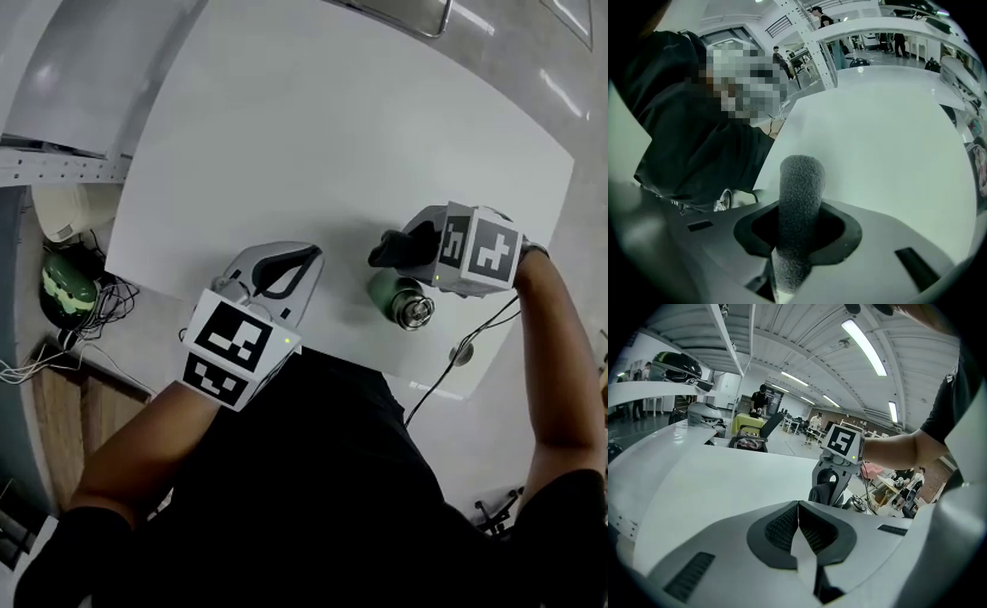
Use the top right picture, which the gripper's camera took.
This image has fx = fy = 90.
Operator: does pixel x=818, y=125 sit further than 50 cm away from the lens
Robot: No.
Operator: From where the camera sits, does pixel x=845, y=103 lie nearer than the rolled grey cloth at x=799, y=190?
Robot: No.
Operator: Work out how far pixel x=859, y=182 is from the camera's viewpoint. In cm, please. Leave out the unit.
Robot: 14.6
Operator: Find which of pixel x=762, y=186 and pixel x=834, y=192 lies farther from the camera.
Robot: pixel x=762, y=186
Operator: How far away does pixel x=867, y=157 sit from the point where this was shot? In cm, please. Leave out the unit.
Robot: 16.0
Operator: Pixel x=843, y=116: less than 40 cm from camera?
Robot: Yes.
Operator: Judging from the image, how far is the rolled grey cloth at x=799, y=190 from pixel x=867, y=157? In cm, please. Leave out the unit.
Robot: 17.0
